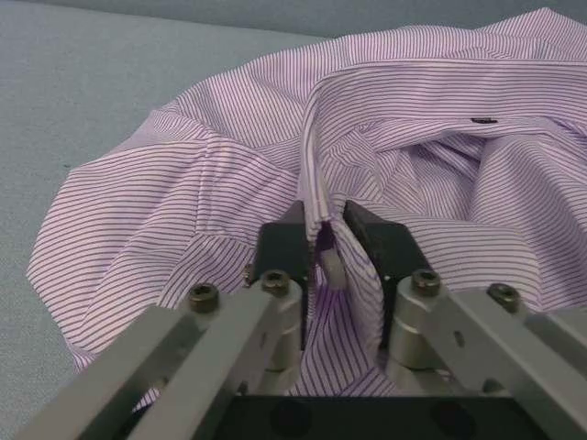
Point to the purple striped shirt.
431,120
